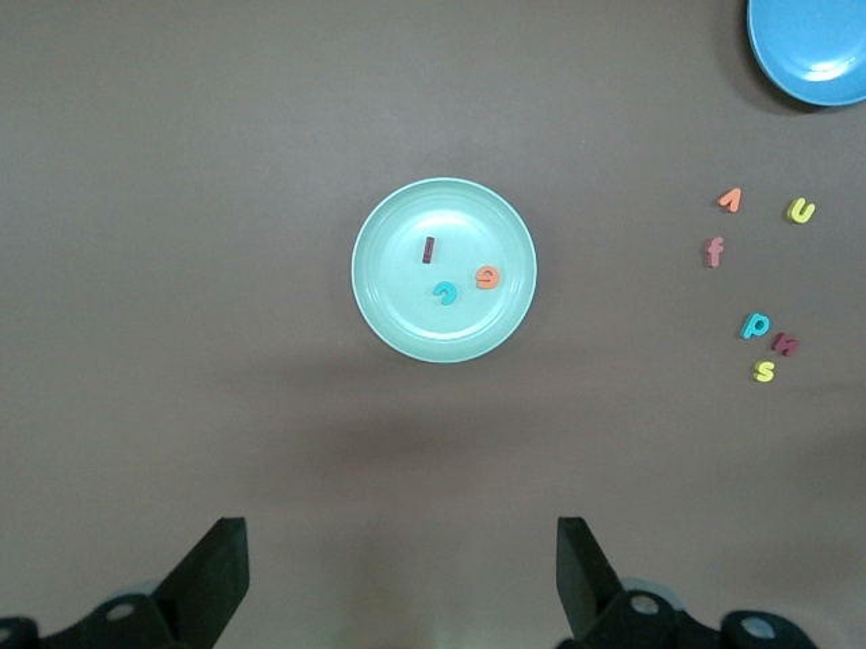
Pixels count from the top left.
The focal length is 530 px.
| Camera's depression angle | 80° |
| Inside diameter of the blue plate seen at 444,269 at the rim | 7.3 inches |
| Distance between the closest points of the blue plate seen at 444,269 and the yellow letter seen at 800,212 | 11.7 inches |
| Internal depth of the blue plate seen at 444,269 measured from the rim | 0.7 inches |
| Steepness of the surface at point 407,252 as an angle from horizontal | 1° |
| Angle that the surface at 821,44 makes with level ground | 0° |
